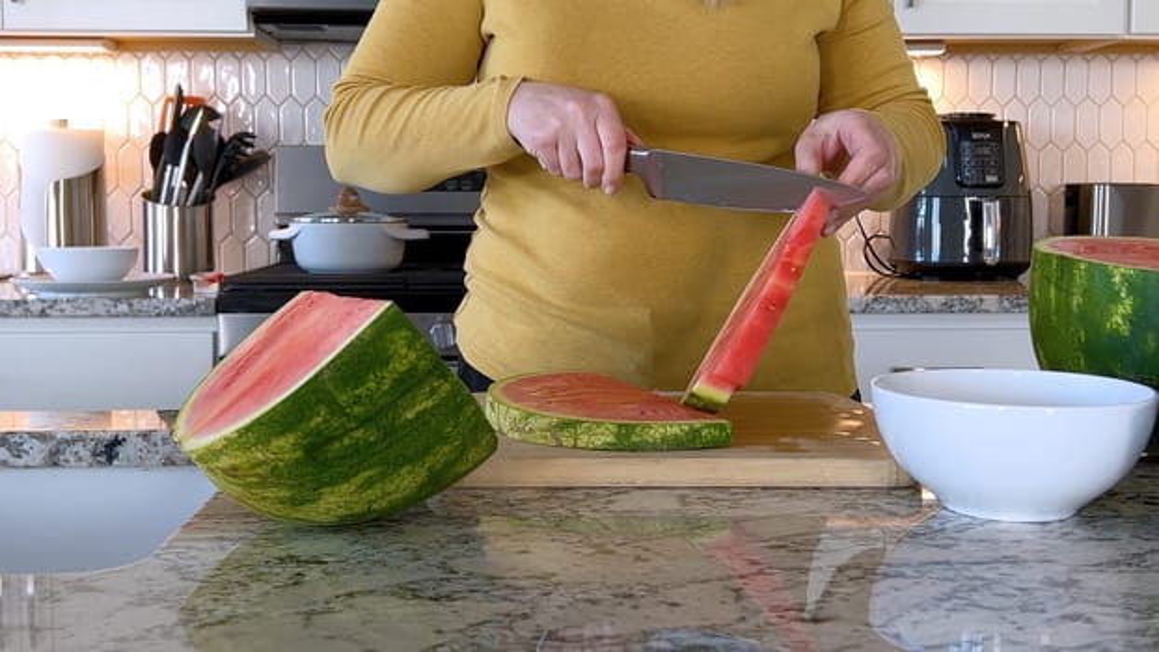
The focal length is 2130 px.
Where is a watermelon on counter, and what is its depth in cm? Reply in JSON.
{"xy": [334, 416], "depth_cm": 162.9}
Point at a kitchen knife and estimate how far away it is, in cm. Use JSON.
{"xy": [731, 181], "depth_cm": 204.4}
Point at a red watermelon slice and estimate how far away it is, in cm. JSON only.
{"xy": [599, 414], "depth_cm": 186.0}
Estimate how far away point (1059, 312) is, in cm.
185.1
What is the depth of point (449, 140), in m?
2.080
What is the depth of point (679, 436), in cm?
184.2
